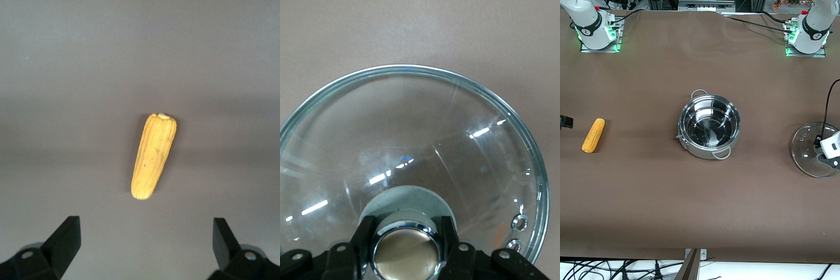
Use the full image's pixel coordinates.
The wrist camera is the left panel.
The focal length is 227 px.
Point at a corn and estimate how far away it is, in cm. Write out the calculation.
Location: (154, 156)
Edge pixels: (137, 152), (166, 162)
Span in the image = √((166 − 137)² + (162 − 152)²) = 31 px
Actual span ≈ 5.0 cm
Distance = focal length × actual span ÷ span in the image = 227 × 5.0 ÷ 31 = 36.6 cm
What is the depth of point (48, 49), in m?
0.35
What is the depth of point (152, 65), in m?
0.36
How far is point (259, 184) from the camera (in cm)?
43.2
